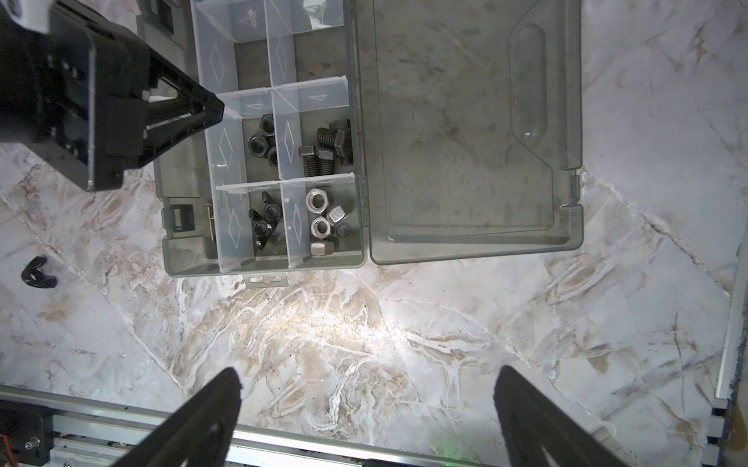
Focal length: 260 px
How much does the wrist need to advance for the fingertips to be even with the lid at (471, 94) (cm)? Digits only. 22.4
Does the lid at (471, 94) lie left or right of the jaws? right
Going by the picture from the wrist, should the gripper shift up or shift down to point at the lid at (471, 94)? up
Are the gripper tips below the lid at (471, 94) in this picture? yes
